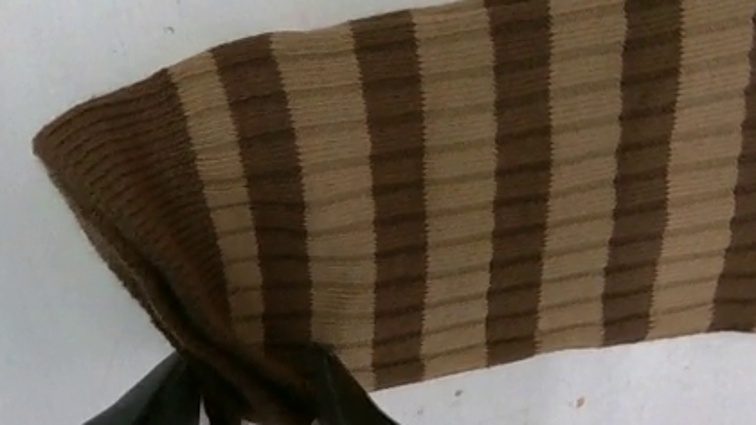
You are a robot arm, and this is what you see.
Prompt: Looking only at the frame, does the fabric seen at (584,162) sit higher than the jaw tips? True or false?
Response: true

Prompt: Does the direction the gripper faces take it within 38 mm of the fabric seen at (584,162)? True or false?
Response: false

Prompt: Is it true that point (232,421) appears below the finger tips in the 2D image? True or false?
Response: true

